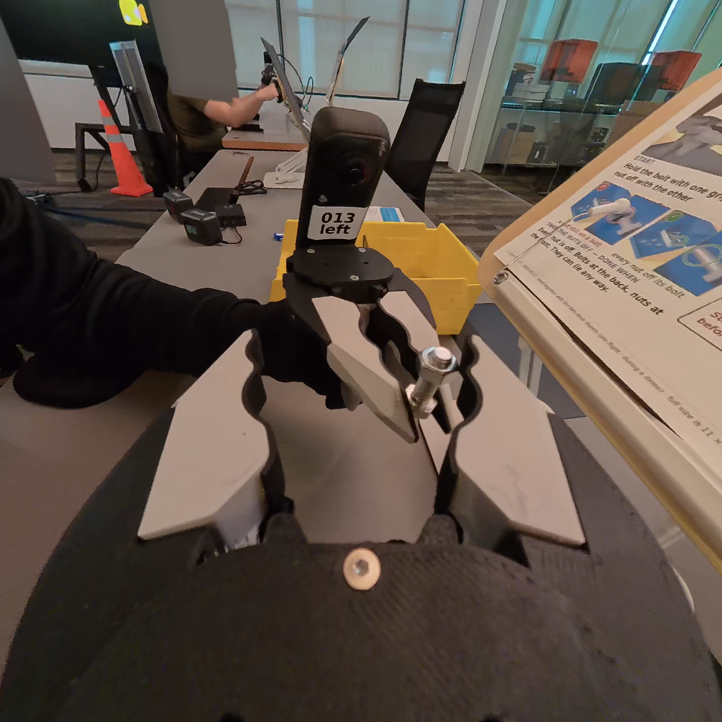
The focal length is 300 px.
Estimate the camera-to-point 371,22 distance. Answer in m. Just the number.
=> 3.74
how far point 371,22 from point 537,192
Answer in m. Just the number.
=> 2.93
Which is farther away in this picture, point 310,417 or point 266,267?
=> point 266,267
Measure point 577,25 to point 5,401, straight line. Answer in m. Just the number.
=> 6.20
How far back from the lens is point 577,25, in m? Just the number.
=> 3.74
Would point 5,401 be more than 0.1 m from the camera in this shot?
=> yes
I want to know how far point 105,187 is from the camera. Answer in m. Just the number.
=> 3.14
